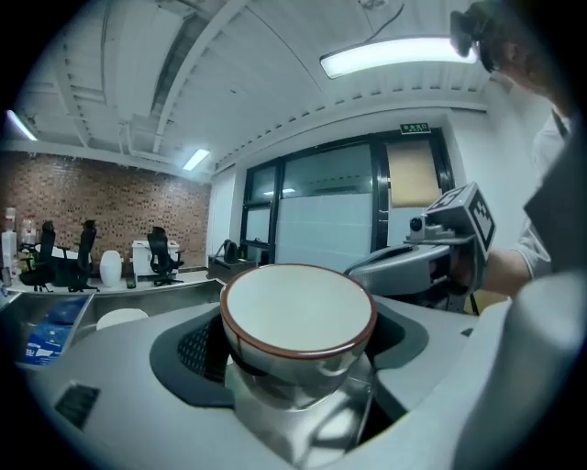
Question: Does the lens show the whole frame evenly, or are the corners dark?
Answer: The corners are dark because the fisheye view is roughly circular.

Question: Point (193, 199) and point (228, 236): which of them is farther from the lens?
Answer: point (193, 199)

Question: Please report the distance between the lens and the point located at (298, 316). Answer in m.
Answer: about 0.07 m

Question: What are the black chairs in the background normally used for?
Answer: They are normally used for sitting on, such as when working at a desk.

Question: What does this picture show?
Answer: A fisheye view of a white, brown-rimmed bowl or cup close to the camera by a gripper, with a person holding another device on the right and an office with chairs and a brick wall behind.

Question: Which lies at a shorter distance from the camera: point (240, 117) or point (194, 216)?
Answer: point (240, 117)

